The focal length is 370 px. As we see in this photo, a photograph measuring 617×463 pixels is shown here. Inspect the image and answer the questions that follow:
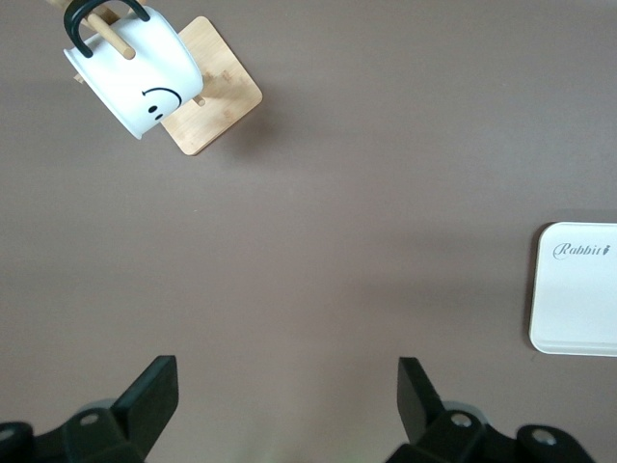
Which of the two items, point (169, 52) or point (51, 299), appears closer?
point (169, 52)

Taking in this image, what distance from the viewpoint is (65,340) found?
676 mm

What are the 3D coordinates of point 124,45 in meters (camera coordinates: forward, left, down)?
(0.277, 0.140, -0.142)

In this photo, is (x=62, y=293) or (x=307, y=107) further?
(x=62, y=293)

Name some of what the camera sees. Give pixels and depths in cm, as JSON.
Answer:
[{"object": "table", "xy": [285, 377], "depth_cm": 66.1}, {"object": "cup", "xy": [135, 73], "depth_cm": 31.8}]

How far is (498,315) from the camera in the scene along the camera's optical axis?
0.62 metres

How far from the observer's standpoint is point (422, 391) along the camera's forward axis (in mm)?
122

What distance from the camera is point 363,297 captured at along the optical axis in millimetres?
634

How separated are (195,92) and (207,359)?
0.48 meters

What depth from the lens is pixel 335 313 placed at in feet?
2.10

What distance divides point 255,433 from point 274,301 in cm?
25.3

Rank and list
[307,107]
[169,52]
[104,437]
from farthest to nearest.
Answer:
[307,107], [169,52], [104,437]

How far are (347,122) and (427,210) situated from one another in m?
0.19

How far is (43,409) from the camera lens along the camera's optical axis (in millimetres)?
696

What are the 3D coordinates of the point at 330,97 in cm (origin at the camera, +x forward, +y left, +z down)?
(59.5, -3.0, -22.0)

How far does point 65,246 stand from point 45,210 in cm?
6.9

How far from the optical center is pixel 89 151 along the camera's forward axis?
2.063 feet

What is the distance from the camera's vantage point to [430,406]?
0.377 feet
